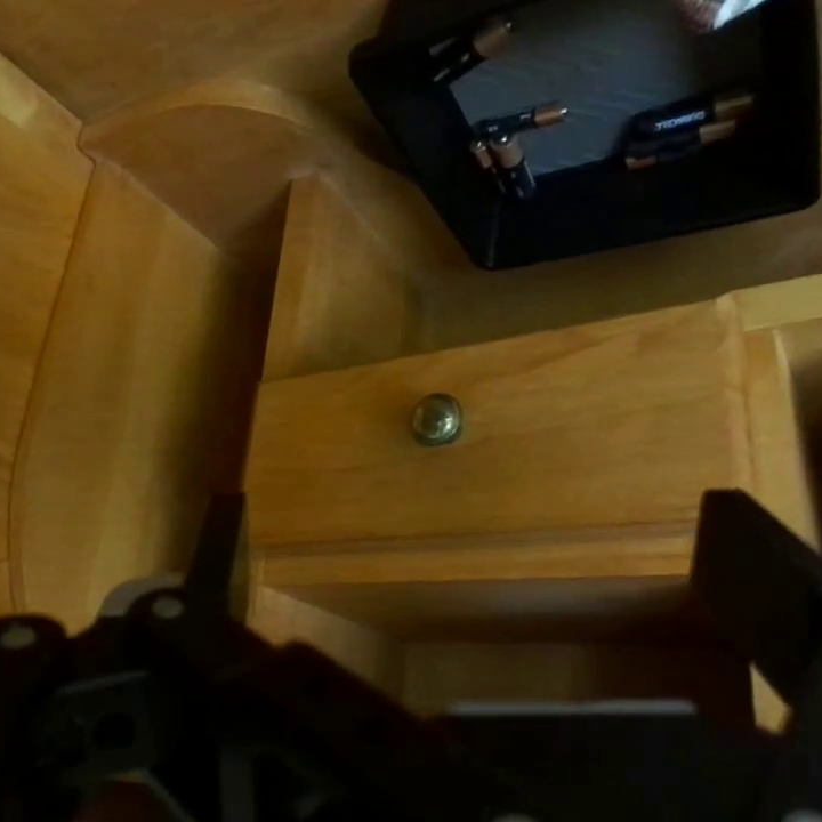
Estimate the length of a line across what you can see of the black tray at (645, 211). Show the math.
Actual size ≈ 18.3 cm
Edge pixels: (387, 135), (821, 135)
Size in the image = 821 - 387 = 434 px
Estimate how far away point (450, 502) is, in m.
0.317
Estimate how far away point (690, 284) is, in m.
0.461
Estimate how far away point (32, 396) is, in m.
0.419
